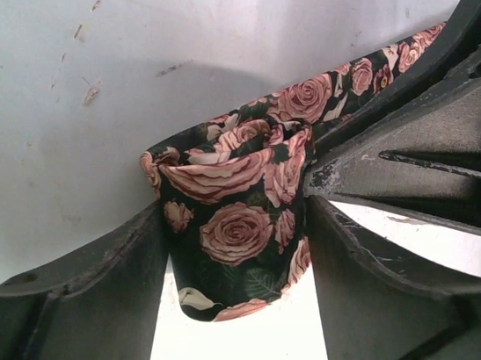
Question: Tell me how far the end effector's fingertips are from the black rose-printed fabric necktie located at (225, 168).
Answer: About 0.029 meters.

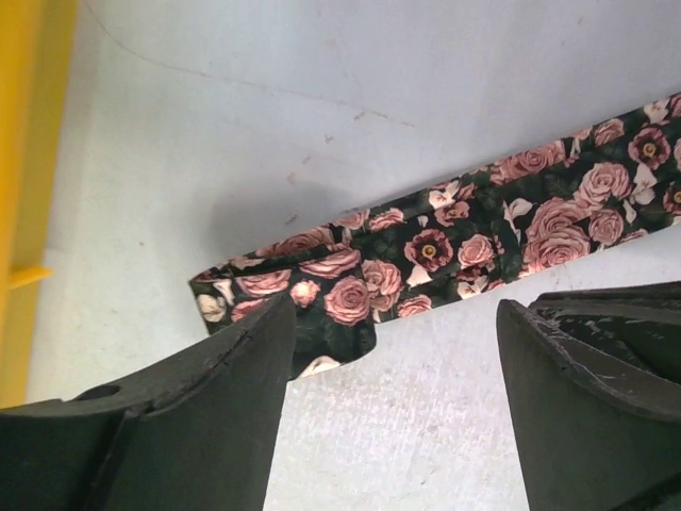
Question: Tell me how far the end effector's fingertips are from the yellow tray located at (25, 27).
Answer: About 0.153 meters.

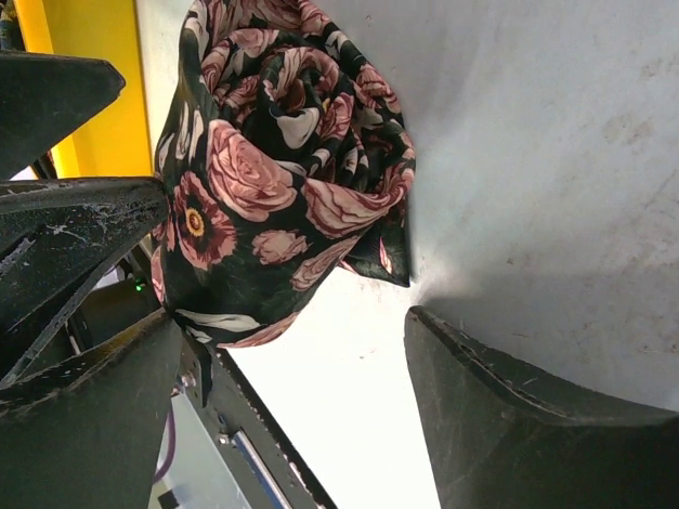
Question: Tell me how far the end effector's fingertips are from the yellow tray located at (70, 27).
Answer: About 0.206 meters.

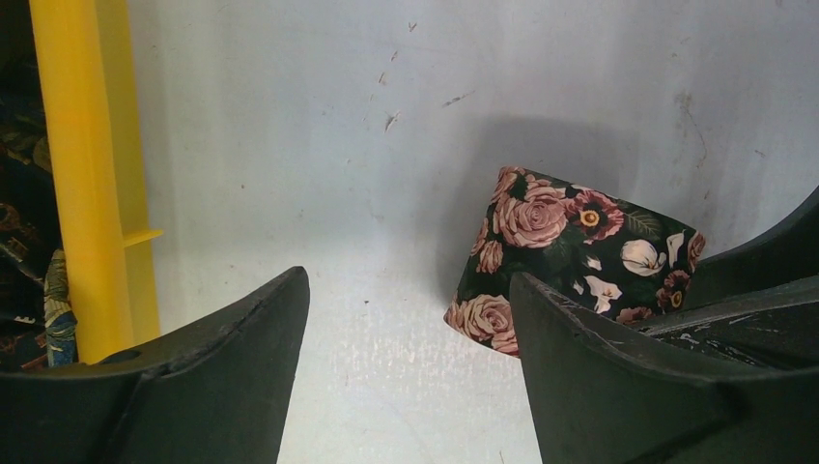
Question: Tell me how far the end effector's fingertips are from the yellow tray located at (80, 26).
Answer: About 0.124 meters.

